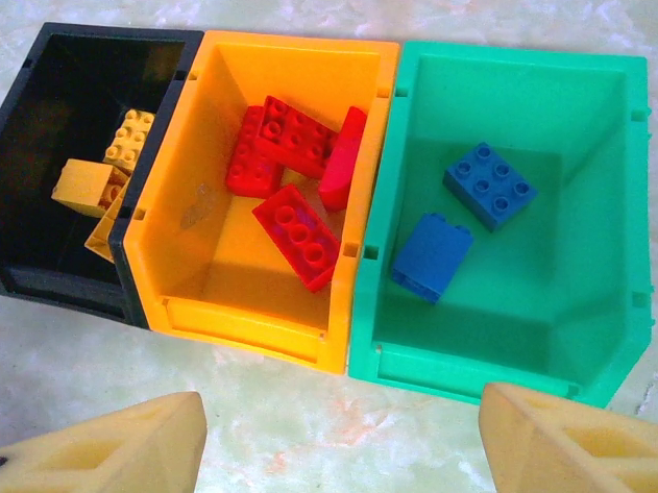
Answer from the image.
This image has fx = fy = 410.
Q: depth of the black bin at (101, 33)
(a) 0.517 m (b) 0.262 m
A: (b) 0.262 m
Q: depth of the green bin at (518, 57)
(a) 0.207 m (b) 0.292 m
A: (a) 0.207 m
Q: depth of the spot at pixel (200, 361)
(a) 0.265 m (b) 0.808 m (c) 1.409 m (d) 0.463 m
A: (a) 0.265 m
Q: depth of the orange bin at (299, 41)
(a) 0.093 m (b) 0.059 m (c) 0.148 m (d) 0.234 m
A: (d) 0.234 m
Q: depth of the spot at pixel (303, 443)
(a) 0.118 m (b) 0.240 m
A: (b) 0.240 m
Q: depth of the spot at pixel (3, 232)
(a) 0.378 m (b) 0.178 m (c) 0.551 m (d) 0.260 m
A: (d) 0.260 m
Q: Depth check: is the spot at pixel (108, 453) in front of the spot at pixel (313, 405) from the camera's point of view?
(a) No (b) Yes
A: (b) Yes
